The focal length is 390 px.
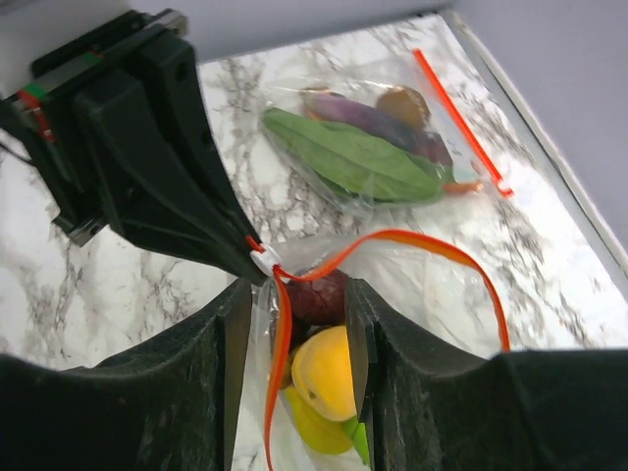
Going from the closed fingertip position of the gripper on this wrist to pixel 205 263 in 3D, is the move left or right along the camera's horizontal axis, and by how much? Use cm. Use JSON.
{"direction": "left", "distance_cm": 5.4}

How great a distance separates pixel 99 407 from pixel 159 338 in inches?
1.75

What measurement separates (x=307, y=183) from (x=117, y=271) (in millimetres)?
252

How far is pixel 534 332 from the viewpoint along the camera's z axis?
43.6 cm

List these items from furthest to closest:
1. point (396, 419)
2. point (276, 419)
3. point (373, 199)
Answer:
point (373, 199) → point (276, 419) → point (396, 419)

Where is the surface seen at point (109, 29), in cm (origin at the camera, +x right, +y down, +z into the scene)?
(-7.8, -7.8, 14.4)

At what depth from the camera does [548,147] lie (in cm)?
54.1

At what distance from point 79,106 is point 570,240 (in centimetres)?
53.7

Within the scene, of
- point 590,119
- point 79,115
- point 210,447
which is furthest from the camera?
point 590,119

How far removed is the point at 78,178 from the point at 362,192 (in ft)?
1.01

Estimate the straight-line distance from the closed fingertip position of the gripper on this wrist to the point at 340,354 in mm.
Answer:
145

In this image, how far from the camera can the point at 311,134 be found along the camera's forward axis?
462 mm

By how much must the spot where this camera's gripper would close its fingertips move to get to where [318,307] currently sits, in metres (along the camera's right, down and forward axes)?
(0.009, 0.049, 0.222)

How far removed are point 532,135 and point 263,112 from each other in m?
0.39

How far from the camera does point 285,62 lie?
58.1 cm

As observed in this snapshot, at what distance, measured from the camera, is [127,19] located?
0.15m

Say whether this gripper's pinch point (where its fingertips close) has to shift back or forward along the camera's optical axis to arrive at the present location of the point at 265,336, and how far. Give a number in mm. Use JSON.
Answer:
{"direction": "forward", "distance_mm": 273}

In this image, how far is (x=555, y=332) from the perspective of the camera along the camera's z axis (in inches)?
17.18

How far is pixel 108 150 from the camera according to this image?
152mm

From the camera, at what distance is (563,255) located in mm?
474

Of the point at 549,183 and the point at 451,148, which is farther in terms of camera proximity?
the point at 549,183

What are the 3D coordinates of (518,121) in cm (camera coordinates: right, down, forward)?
(29.5, -16.9, 55.8)

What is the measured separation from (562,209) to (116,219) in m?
0.52

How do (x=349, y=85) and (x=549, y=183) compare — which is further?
(x=349, y=85)

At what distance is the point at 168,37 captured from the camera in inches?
5.92

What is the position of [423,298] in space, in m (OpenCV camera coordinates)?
(0.124, 0.071, 0.446)
